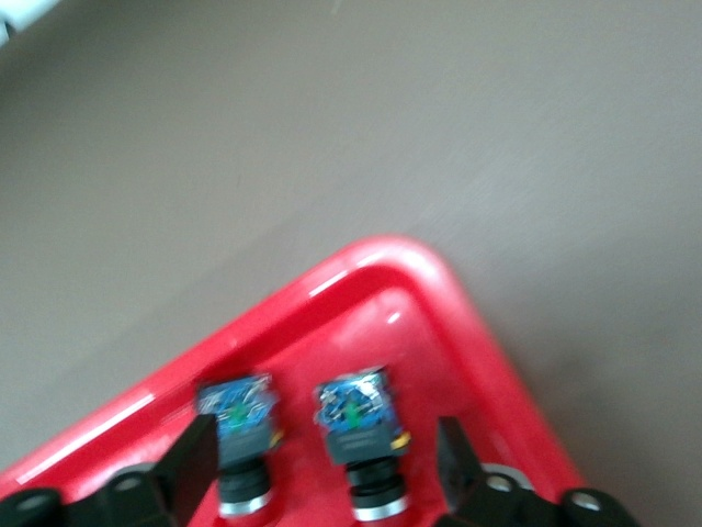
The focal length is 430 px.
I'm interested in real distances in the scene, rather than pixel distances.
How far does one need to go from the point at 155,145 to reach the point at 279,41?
99mm

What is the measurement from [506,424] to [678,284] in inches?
4.15

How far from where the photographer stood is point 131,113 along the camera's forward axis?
0.881 feet

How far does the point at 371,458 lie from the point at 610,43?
0.228m

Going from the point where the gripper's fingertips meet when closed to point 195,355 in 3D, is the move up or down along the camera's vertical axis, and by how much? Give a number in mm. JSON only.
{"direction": "up", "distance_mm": 20}

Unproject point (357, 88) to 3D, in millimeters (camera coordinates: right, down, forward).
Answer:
(1, -99, 233)

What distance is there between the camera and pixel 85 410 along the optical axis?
269 millimetres

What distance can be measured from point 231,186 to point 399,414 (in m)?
0.158

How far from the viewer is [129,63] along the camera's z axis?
27.0 centimetres

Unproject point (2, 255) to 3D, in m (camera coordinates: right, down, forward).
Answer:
(-0.242, -0.009, 0.290)

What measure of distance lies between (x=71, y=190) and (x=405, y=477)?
27.1cm

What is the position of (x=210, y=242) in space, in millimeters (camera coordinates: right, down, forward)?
(-85, -15, 251)

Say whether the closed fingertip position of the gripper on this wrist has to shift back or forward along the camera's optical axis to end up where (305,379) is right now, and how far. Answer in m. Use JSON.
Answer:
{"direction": "forward", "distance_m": 0.064}

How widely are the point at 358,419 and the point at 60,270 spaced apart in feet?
0.724

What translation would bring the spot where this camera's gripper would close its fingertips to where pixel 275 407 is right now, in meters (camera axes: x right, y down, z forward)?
(-0.032, 0.013, 0.065)

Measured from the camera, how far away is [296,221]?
0.239 m

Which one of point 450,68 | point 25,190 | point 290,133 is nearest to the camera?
point 450,68

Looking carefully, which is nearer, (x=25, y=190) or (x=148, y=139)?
(x=148, y=139)

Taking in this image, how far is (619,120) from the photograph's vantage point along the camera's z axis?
0.661 feet

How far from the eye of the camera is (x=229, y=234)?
0.814ft

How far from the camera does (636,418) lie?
19.5 centimetres

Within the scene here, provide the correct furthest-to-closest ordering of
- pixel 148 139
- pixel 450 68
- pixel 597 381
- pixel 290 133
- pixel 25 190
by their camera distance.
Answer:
pixel 25 190
pixel 148 139
pixel 290 133
pixel 450 68
pixel 597 381

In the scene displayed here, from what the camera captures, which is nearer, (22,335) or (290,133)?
(290,133)

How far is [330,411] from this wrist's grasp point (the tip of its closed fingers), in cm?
4.0

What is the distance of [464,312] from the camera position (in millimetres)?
179

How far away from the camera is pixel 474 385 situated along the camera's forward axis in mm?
181

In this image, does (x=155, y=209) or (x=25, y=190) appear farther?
(x=25, y=190)
